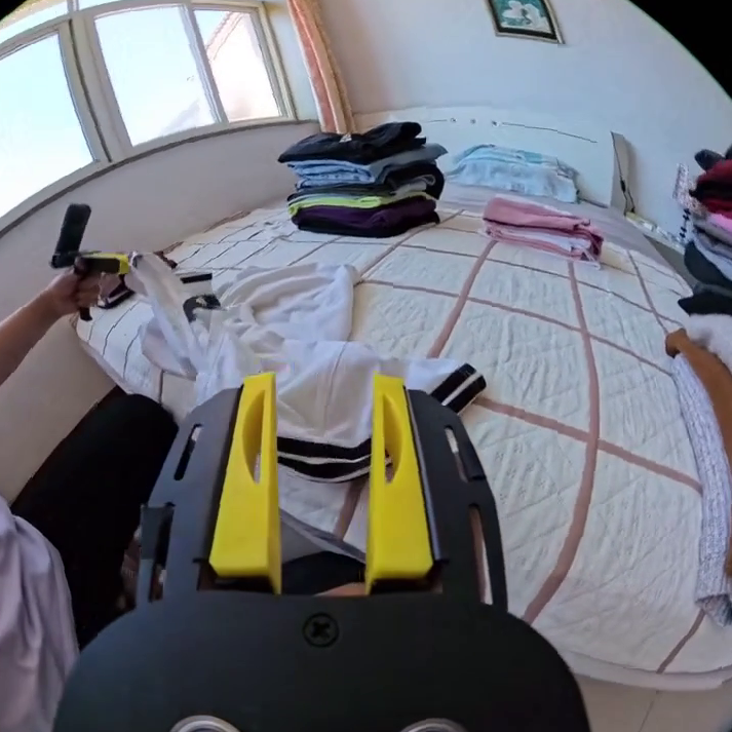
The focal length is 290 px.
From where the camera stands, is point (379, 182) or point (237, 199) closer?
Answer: Point (379, 182).
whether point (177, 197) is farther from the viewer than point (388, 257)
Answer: Yes.
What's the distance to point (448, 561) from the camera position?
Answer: About 5.7 cm.
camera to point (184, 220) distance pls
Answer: About 122.8 cm.
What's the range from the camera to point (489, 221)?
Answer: About 63.7 cm.
